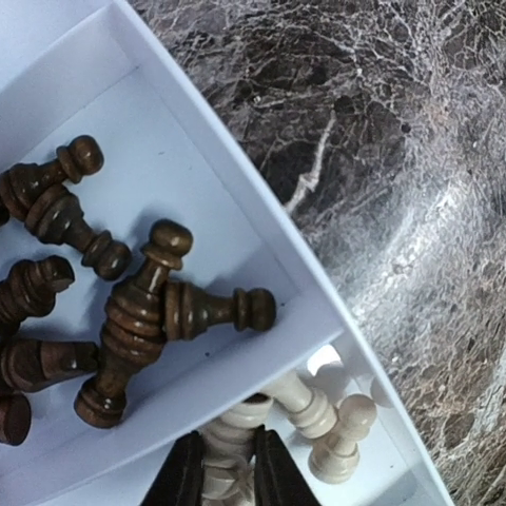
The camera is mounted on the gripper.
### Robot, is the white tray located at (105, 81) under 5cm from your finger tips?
no

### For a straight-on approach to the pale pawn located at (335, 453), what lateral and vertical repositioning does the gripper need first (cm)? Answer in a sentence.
The alignment correction needed for the pale pawn located at (335, 453) in the tool frame is 3.1cm right and 0.2cm down.

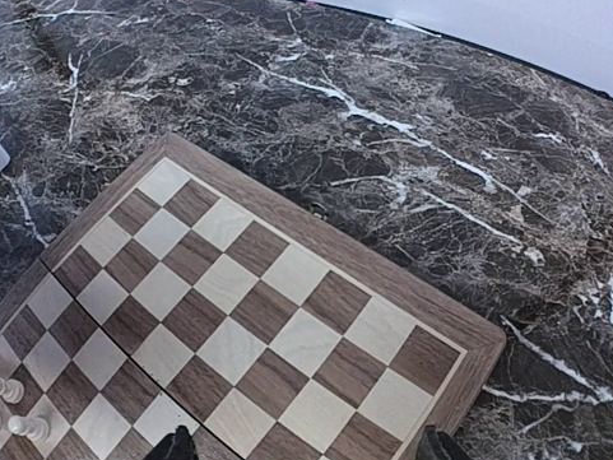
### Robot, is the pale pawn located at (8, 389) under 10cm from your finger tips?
no

